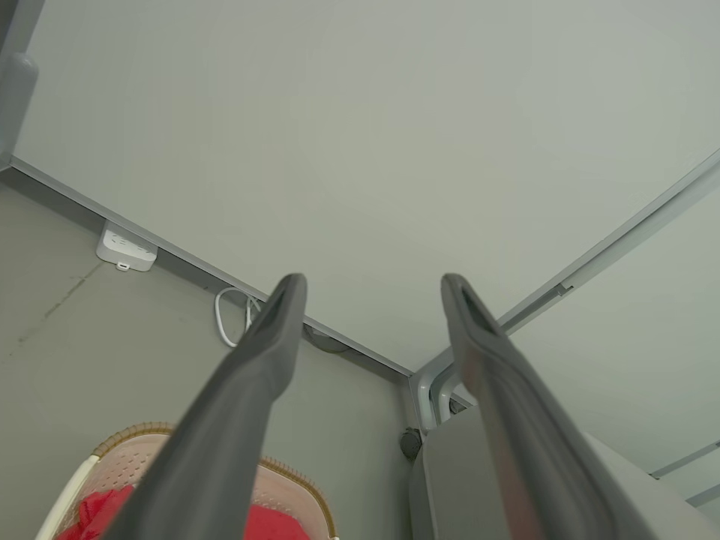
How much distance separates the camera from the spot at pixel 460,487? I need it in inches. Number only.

23.5

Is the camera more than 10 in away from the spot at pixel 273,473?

yes

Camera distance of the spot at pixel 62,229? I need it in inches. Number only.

26.2

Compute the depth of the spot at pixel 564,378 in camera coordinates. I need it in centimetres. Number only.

98.3

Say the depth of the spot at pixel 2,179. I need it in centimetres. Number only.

65.0

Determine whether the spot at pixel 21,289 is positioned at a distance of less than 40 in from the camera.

yes

